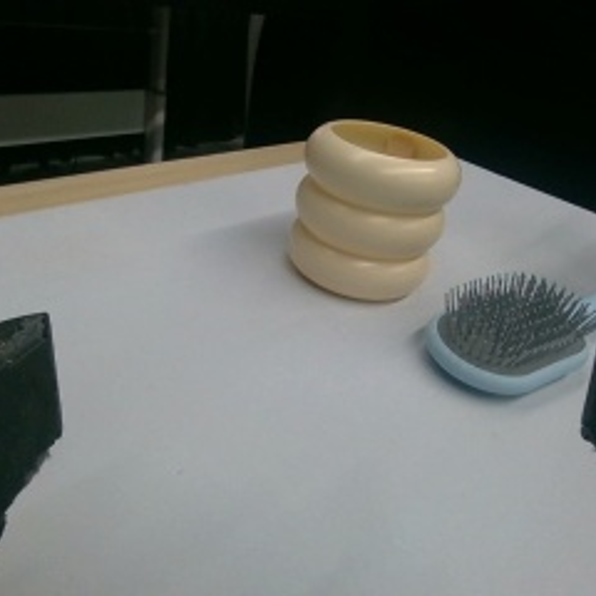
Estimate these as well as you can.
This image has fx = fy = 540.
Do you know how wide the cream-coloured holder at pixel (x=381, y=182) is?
Around 0.099 m
